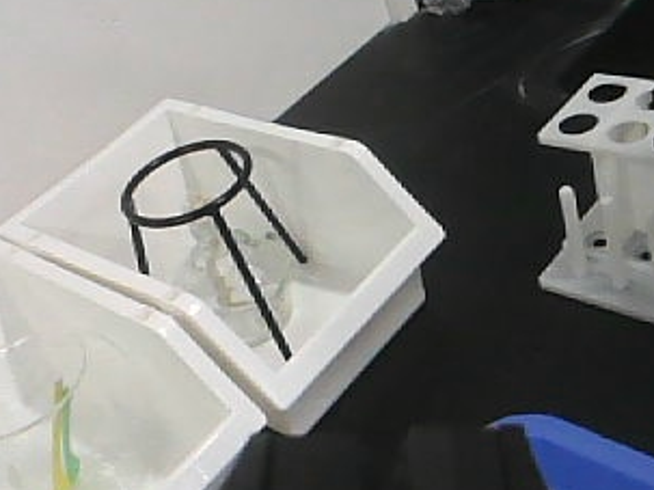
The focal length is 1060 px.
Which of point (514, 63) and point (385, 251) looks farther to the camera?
point (514, 63)

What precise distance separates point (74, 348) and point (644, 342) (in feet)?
1.052

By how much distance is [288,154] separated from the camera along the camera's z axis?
2.218 ft

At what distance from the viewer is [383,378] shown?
63.9cm

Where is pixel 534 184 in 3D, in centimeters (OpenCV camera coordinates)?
(14.7, -4.2, 73.9)

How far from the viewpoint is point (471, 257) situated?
699mm

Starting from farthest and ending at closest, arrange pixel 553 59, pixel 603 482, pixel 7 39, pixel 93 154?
pixel 553 59 → pixel 93 154 → pixel 7 39 → pixel 603 482

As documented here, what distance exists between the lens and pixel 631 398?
0.571 meters

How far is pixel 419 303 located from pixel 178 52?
0.982 feet

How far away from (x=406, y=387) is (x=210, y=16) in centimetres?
37.0

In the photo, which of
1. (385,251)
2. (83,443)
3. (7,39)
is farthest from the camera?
(7,39)

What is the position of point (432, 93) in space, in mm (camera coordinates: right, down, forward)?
(89, -125, 871)

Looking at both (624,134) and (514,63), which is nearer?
(624,134)

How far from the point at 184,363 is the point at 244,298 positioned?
0.342 ft

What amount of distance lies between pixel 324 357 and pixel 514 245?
0.180 meters

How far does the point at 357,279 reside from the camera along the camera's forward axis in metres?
0.705

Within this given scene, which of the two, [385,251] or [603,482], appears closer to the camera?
[603,482]

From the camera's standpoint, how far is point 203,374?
1.826 feet

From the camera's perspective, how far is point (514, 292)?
26.07 inches

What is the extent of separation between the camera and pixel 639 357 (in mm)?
590

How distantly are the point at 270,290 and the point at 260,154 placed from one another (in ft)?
0.304

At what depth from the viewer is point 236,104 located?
0.885 m

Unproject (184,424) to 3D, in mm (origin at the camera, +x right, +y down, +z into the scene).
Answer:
(-77, 99, 591)
